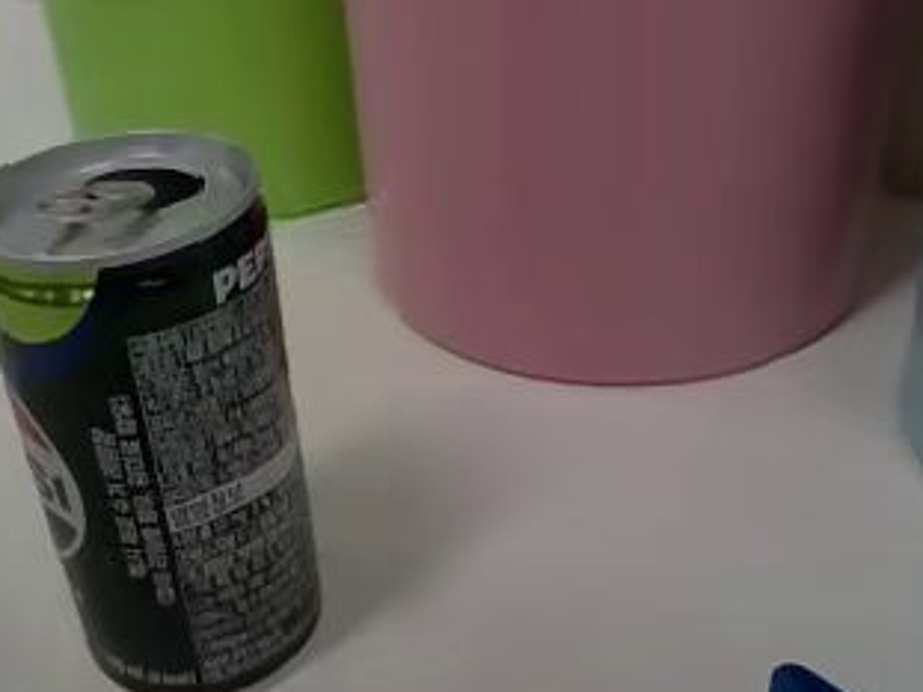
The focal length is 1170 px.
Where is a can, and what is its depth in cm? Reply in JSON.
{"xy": [135, 331], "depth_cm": 18.6}
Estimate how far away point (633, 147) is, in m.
0.28
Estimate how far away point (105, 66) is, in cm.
40.8
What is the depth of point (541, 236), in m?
0.30
